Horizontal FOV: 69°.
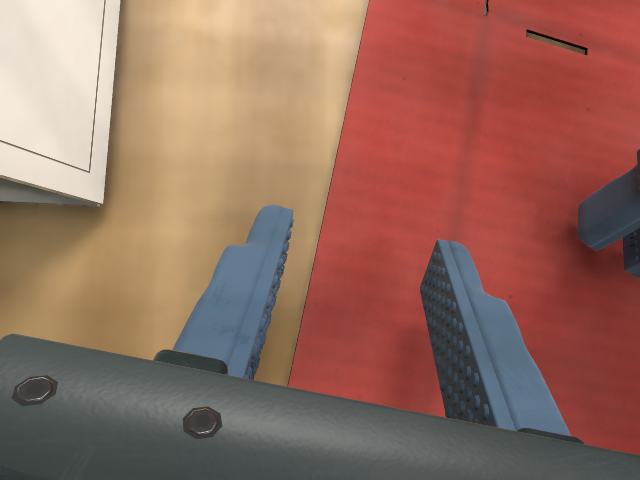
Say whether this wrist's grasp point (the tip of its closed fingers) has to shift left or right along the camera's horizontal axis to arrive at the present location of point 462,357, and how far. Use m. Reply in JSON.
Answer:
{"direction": "right", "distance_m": 0.020}

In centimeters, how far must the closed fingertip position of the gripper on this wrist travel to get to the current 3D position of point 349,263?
2.2

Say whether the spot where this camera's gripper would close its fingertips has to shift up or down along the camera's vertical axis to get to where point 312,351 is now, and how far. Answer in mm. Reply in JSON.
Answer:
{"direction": "down", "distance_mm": 37}

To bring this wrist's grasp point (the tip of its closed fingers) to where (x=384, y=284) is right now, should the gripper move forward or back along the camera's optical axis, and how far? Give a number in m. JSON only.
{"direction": "forward", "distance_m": 0.022}

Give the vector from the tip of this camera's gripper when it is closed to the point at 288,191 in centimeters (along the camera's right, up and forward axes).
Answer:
(-2.5, 2.2, 2.4)

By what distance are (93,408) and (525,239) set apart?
0.172 m

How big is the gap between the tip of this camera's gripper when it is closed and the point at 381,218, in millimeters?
30

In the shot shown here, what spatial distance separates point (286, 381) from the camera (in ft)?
0.541

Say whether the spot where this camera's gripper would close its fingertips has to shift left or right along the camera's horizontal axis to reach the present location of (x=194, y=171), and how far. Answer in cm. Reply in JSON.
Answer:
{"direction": "left", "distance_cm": 5.9}

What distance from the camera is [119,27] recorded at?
6.90 inches

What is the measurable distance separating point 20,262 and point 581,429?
213mm

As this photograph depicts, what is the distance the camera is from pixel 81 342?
156mm

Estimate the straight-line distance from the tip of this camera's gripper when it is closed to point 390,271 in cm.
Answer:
2.8

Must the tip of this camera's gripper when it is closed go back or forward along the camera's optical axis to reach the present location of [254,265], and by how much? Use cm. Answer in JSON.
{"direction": "back", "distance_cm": 4.0}

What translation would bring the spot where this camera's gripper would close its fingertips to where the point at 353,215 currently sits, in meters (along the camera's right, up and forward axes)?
(0.000, 0.013, 0.024)

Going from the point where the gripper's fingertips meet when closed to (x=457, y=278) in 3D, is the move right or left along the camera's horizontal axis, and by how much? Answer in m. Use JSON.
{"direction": "right", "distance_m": 0.025}

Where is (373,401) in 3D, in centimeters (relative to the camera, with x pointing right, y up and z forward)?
(1.9, -5.8, 16.7)

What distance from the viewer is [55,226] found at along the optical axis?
0.527 ft

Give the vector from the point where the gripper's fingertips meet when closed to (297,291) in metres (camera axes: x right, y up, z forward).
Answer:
(-0.021, -0.016, 0.018)

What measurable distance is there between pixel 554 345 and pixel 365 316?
0.077 metres
